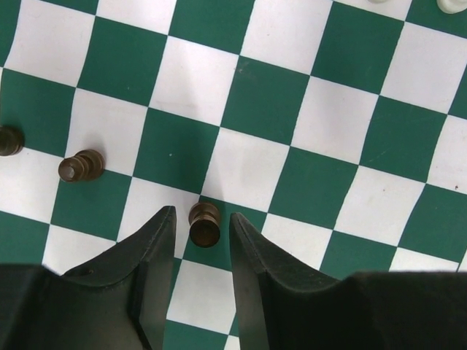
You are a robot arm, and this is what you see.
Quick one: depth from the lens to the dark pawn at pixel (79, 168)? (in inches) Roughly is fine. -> 6 inches
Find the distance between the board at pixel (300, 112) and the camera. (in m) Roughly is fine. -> 0.16 metres
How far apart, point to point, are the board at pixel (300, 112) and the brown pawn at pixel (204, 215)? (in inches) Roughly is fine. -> 3 inches
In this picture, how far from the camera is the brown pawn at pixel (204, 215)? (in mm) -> 149 millimetres
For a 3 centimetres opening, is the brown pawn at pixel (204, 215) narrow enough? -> yep
